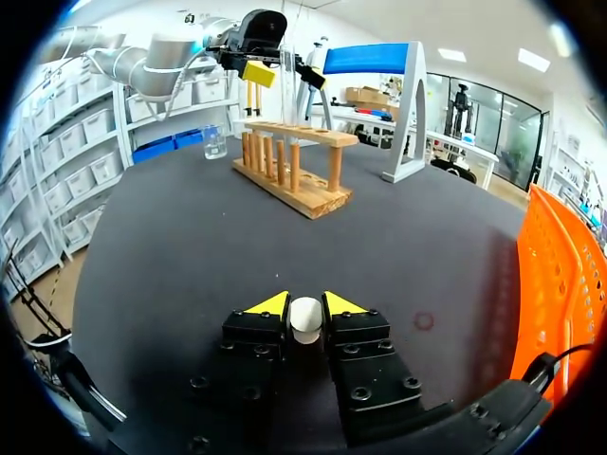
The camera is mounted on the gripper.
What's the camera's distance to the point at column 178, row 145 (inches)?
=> Depth: 54.6 inches.
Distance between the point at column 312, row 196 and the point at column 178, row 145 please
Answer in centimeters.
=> ~173.2 centimeters
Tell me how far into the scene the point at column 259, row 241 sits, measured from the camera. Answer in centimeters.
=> Depth: 18.8 centimeters.
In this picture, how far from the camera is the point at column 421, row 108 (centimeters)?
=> Looks like 30.5 centimeters.
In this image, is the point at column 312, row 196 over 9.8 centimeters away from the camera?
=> Yes
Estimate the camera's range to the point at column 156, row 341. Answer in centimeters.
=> The point at column 156, row 341 sits about 9.1 centimeters away.
